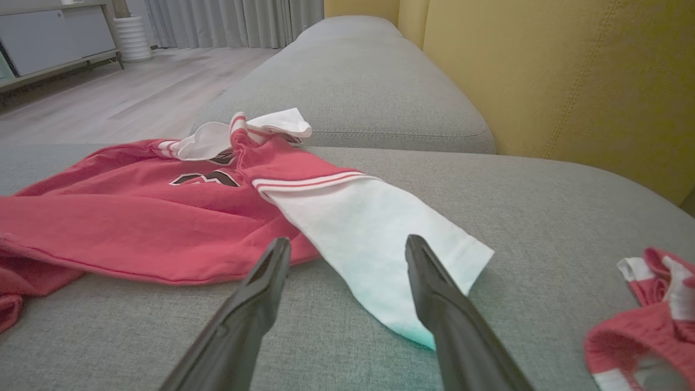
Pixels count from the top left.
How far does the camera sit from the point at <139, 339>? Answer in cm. The depth is 12.7 cm.
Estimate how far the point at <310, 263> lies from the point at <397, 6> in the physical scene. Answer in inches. About 102.4 in apart.
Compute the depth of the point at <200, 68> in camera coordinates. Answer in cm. The depth is 242.2 cm.
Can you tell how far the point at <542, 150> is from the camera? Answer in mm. The camera is 462 mm from the point at <542, 150>.
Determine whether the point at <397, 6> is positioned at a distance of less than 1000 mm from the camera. No
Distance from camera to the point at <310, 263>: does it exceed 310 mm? No
